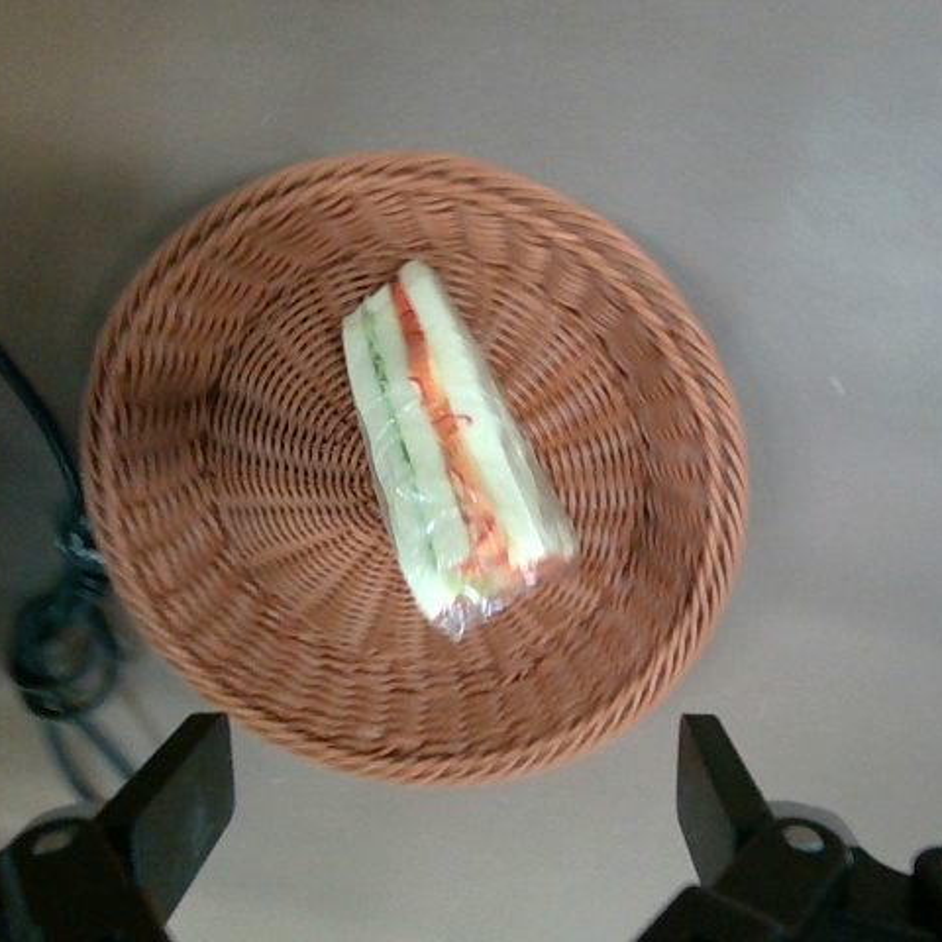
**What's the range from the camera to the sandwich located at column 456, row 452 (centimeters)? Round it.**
27

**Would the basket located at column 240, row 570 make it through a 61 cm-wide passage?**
Yes.

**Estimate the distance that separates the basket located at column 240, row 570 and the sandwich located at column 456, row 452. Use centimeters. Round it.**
18

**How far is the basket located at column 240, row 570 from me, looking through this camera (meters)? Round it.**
0.40

